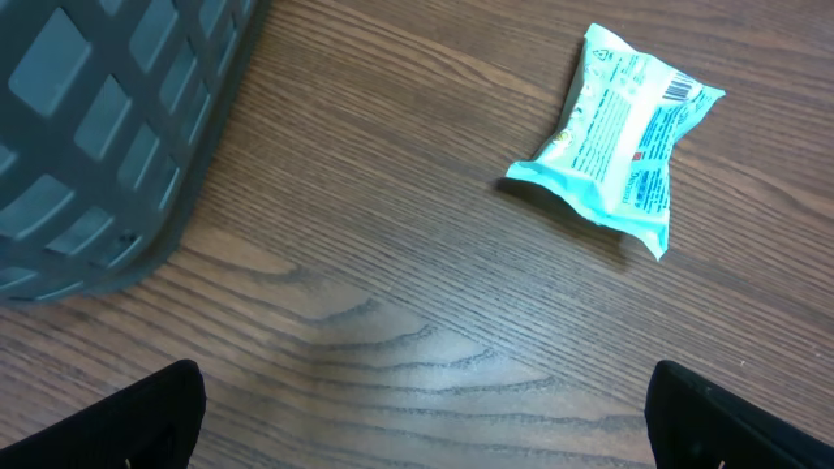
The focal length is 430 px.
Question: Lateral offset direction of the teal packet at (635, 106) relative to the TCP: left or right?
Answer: For the teal packet at (635, 106), it's right.

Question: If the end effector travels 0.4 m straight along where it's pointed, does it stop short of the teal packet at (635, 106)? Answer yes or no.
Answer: no

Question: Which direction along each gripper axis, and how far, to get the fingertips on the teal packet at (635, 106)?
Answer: It's 0.117 m right, 0.035 m up and 0.165 m forward.

